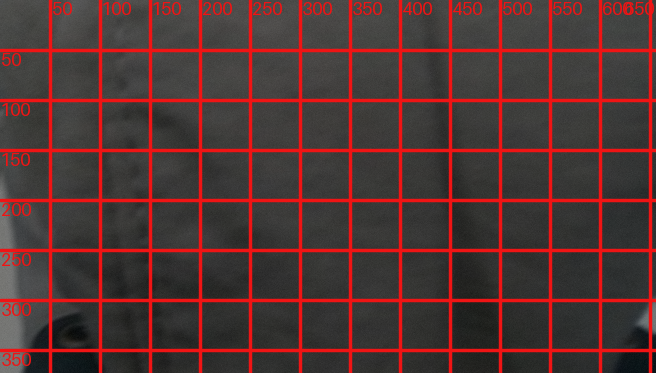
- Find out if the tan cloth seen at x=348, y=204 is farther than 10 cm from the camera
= nope
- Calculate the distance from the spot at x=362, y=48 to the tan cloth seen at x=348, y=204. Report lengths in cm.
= 1.4
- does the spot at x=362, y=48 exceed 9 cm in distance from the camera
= nope
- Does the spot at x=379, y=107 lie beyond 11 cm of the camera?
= nope
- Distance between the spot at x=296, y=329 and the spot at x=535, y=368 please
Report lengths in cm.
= 2.4
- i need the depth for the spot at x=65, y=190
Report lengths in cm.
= 6.0
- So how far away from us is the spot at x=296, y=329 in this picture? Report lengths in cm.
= 5.7
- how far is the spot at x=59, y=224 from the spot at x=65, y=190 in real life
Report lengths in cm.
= 0.4
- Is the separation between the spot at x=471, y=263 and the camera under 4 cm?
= nope
